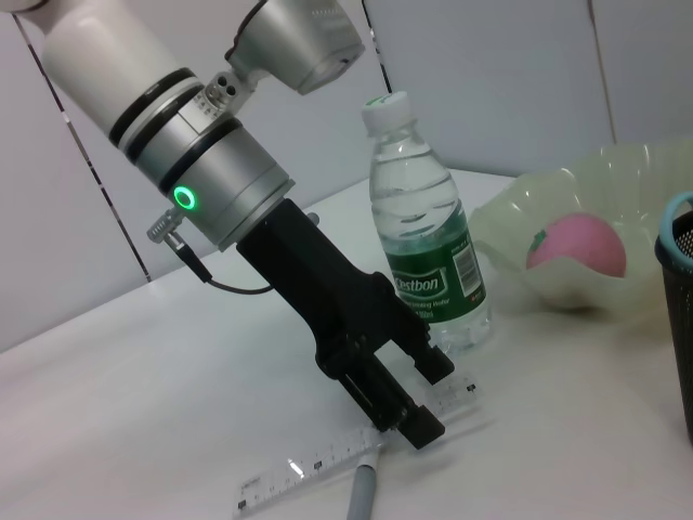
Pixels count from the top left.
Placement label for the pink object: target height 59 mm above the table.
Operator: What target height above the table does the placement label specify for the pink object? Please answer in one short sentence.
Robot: The specified target height is 59 mm above the table.
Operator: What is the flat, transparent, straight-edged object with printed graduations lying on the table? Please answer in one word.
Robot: Ruler
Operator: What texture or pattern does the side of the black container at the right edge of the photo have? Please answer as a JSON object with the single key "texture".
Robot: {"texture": "mesh"}
Operator: Determine the physical width of the bottle located at (x=422, y=228).
Robot: Approximately 5.9 cm
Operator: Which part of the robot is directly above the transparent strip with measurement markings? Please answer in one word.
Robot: Gripper
